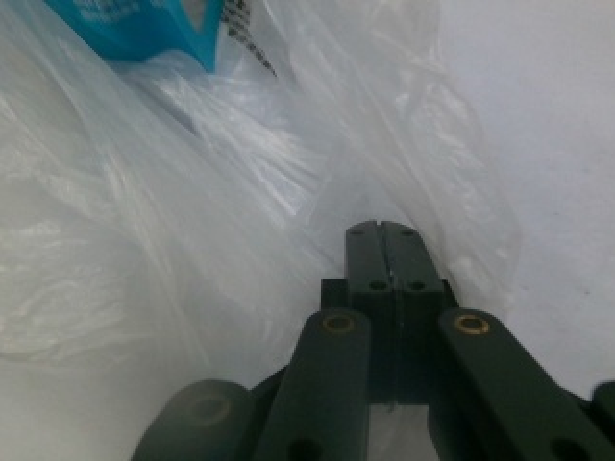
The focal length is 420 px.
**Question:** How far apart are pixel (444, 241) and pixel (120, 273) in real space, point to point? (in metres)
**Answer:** Around 0.085 m.

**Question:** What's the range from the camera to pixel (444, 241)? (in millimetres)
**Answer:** Around 110 mm.

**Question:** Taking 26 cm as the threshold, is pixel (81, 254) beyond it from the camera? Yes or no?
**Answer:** No.

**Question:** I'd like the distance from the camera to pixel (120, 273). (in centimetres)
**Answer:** Around 11.0 cm.

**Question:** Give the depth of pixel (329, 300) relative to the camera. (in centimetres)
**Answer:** Around 8.4 cm.

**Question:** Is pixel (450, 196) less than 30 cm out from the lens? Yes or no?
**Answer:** Yes.

